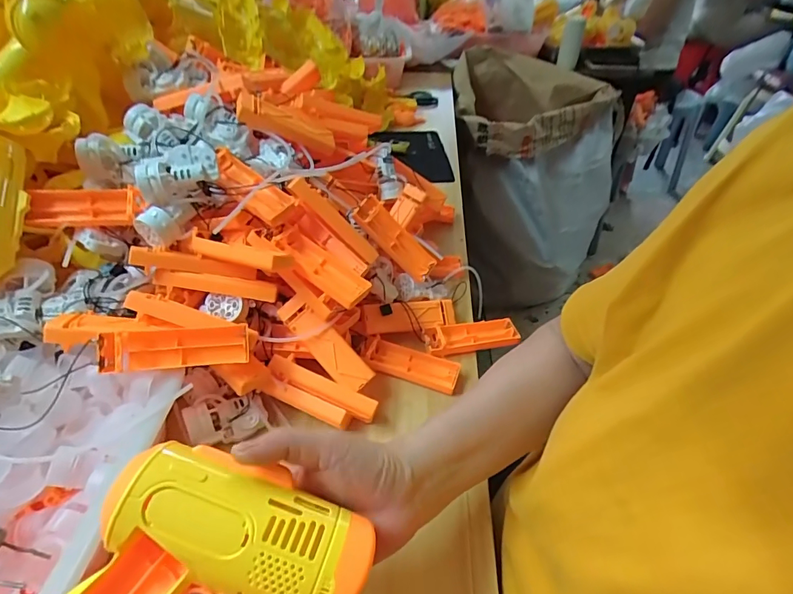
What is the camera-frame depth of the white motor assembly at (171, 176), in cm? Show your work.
Edge pixels: (135, 185), (217, 162)
Physical size across the line of sight: about 7.8 cm
Size in pixels = sqrt((217 - 135)^2 + (185 - 162)^2) = 85 px
Focal length: about 440 px
Distance from the camera = focal length * physical size / size in pixels = 440 * 7.8 / 85 = 40.4 cm
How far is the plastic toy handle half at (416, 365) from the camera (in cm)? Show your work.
Edge pixels: (362, 349), (458, 380)
Physical size across the line of sight: about 10.6 cm
Size in pixels = sqrt((458 - 362)^2 + (380 - 349)^2) = 101 px
Distance from the camera = focal length * physical size / size in pixels = 440 * 10.6 / 101 = 46.2 cm
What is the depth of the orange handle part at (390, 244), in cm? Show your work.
Edge pixels: (359, 204), (428, 274)
Physical size across the line of sight: about 11.0 cm
Size in pixels = sqrt((428 - 359)^2 + (274 - 204)^2) = 98 px
Distance from the camera = focal length * physical size / size in pixels = 440 * 11.0 / 98 = 49.4 cm
